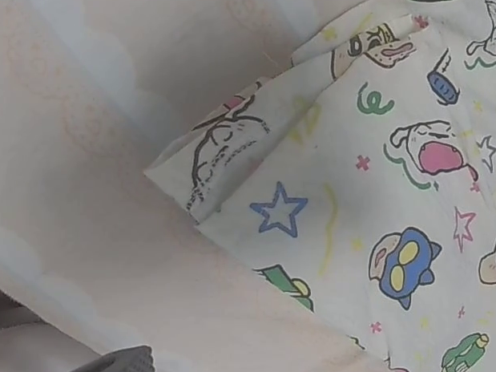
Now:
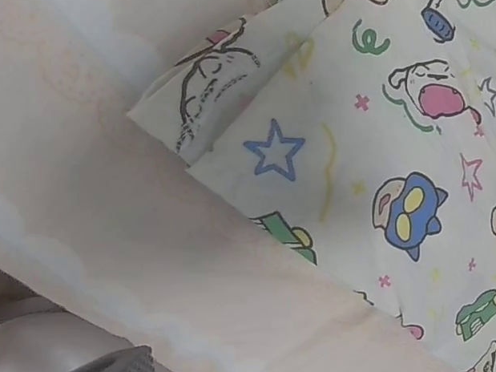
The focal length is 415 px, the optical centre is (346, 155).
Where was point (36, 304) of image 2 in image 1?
[32, 313]
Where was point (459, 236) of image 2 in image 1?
[450, 286]
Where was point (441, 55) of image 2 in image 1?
[444, 116]
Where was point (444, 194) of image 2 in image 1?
[438, 247]
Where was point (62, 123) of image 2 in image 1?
[82, 174]
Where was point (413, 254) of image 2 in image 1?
[404, 303]
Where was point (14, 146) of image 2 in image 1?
[35, 193]
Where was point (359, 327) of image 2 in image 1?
[348, 368]
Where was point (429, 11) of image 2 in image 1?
[436, 75]
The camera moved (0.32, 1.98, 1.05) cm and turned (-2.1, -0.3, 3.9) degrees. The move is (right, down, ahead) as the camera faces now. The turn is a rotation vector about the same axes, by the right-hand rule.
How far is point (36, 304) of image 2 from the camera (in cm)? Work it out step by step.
Match in image 1: (32, 313)
Lens distortion: too large to triangulate
Depth by eye ~ 32.7 cm
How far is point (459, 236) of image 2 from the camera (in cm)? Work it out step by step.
Match in image 1: (450, 286)
Lens distortion: too large to triangulate
Depth by eye ~ 23.6 cm
